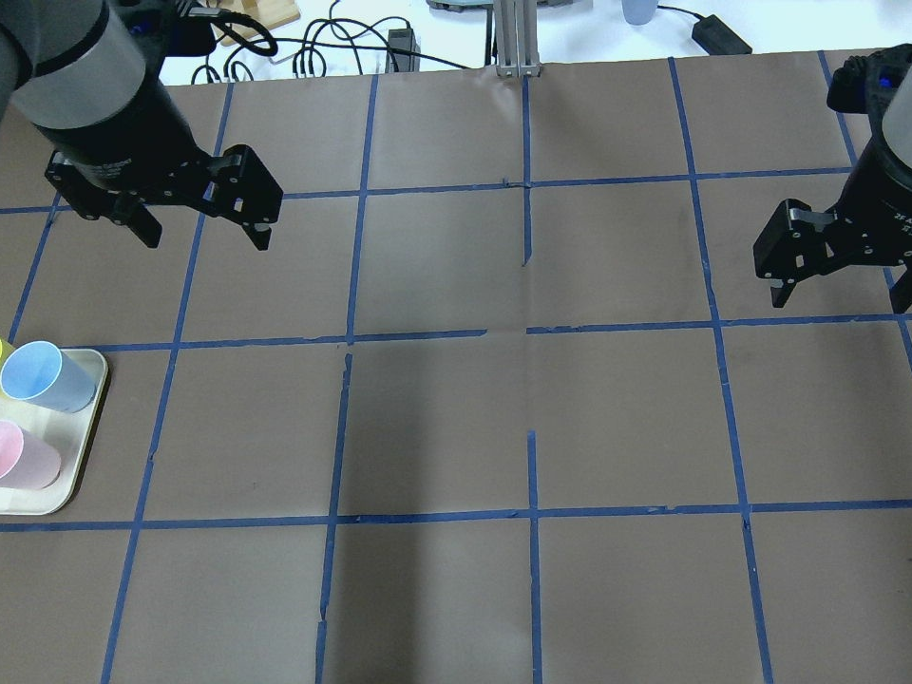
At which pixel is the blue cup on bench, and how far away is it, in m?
(637, 12), 1.190 m
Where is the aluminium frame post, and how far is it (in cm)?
(517, 21), 97.3 cm
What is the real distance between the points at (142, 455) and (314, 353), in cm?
24.4
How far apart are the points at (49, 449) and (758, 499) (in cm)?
86.7
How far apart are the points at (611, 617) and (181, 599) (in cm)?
49.4
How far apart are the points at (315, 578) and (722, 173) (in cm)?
77.3
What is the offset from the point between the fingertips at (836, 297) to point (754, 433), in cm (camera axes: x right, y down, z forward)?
3.7, 14.7, 28.2
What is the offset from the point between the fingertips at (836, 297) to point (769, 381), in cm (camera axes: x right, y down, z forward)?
6.6, 8.5, 31.0
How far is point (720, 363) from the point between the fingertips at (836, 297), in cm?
33.0
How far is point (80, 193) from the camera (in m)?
0.485
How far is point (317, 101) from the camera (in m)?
1.079
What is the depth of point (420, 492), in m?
0.801
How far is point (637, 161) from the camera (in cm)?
99.0
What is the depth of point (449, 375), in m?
0.866
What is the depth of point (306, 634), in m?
0.744
